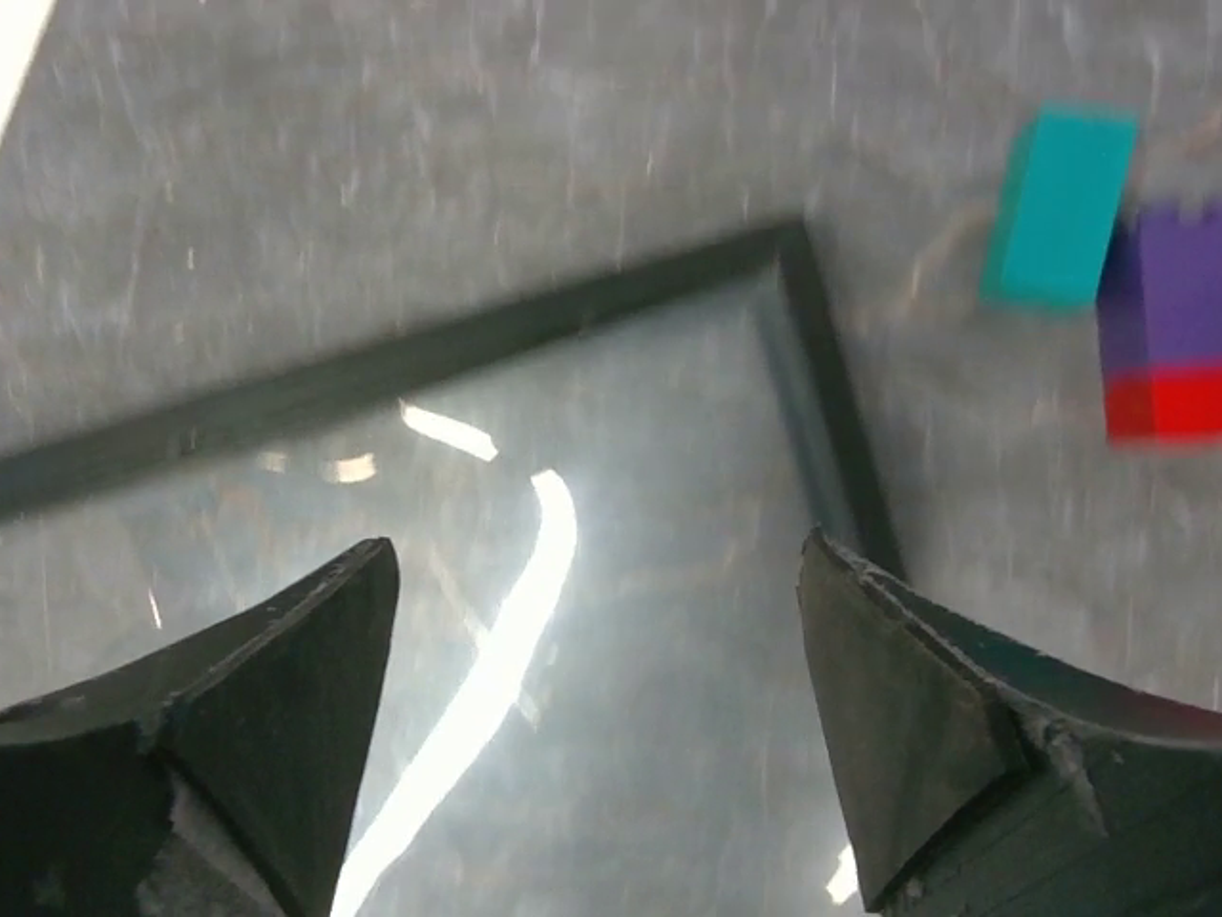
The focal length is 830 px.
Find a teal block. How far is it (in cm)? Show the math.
Position in the image: (1072, 144)
Endpoints: (1035, 306), (1082, 107)
Span in pixels = √((1082 − 1035)² + (306 − 107)²) = 204 px
Real span ≈ 5.4 cm
Depth = focal length × real span / span in pixels = 830 × 5.4 / 204 = 22.0 cm
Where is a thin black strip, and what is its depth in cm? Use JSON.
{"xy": [291, 402], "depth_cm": 29.2}
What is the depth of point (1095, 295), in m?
0.219
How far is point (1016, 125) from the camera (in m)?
0.245
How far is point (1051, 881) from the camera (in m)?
0.066
